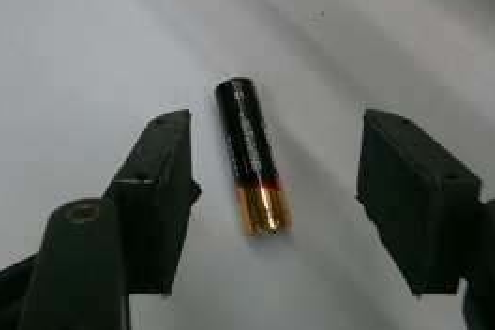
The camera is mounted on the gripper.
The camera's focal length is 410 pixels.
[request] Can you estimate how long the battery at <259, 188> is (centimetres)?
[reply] 4.9 centimetres
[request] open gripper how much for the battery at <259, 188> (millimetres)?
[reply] 13 millimetres
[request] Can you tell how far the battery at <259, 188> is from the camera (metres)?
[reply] 0.121 metres
